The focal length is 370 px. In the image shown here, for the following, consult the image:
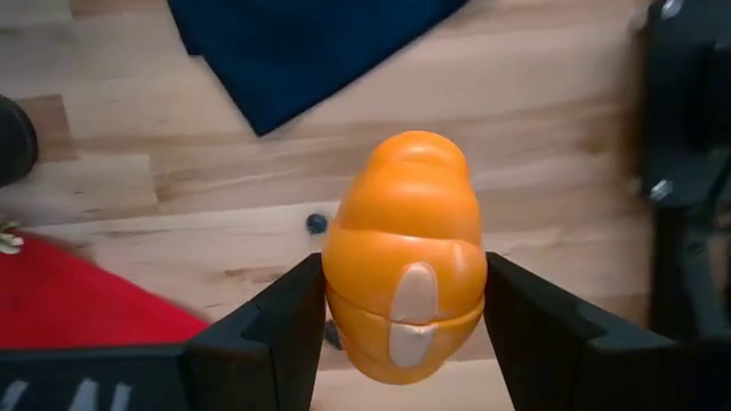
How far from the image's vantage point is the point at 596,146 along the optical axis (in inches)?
9.81

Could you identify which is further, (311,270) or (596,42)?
(596,42)

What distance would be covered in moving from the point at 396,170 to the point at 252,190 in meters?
0.191

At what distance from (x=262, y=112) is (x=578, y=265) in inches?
9.66

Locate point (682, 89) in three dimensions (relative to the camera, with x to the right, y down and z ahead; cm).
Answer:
(18.1, -6.9, 21.5)

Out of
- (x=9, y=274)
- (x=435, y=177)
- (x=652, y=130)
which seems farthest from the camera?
(x=9, y=274)

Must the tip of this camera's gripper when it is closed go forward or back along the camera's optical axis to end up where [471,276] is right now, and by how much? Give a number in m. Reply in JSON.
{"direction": "back", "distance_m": 0.024}

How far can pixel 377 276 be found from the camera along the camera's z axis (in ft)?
0.267

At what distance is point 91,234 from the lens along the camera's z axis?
0.264 metres

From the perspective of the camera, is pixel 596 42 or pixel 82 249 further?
pixel 82 249

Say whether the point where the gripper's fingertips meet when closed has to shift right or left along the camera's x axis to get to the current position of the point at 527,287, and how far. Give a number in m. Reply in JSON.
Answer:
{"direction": "right", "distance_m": 0.023}

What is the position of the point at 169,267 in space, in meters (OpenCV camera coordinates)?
(-0.148, 0.044, 0.269)

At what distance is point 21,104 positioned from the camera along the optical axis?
246 millimetres

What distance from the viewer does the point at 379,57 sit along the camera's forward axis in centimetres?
23.6

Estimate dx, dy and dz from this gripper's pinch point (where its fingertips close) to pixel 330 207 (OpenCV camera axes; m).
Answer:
(-0.040, -0.018, 0.150)

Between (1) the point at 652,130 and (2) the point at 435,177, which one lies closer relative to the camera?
(2) the point at 435,177

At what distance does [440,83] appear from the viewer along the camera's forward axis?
24.2cm

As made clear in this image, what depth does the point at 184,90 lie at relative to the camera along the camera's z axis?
0.800ft

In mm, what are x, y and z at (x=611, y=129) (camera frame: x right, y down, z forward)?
(160, -52, 247)

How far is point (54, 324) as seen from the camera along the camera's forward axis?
0.253 m

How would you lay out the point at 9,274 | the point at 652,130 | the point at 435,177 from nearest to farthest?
the point at 435,177 < the point at 652,130 < the point at 9,274

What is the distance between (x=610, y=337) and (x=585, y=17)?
24.3 centimetres

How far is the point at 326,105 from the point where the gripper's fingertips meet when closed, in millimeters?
166

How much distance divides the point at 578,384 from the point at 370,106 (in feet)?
0.691

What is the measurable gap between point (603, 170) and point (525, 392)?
22.4cm

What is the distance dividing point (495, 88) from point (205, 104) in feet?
0.629

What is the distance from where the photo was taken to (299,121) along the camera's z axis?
0.812ft
